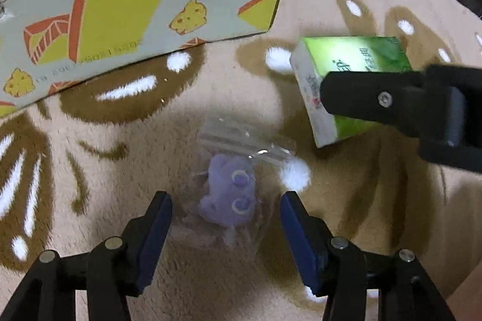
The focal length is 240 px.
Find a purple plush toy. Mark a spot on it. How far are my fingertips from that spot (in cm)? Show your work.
Where the fingertips would meet: pixel (226, 197), depth ≈ 13.1 cm
Purple plush toy: pixel (230, 193), depth ≈ 12.2 cm
Ahead = object depth - fingertip depth = 12.2 - 13.1 = -0.9 cm
Right of the fingertips ≈ 0.2 cm
Down from the fingertips ≈ -0.5 cm
Straight-line distance = √(ahead² + right² + down²) = √((-0.9)² + 0.2² + (-0.5)²) = 1.0 cm
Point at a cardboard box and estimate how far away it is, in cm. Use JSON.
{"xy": [121, 11], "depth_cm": 11.0}
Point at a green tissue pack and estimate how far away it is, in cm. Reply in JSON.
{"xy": [354, 57], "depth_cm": 10.3}
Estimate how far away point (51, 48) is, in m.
0.107
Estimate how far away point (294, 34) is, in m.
0.180
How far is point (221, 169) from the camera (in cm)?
12.8
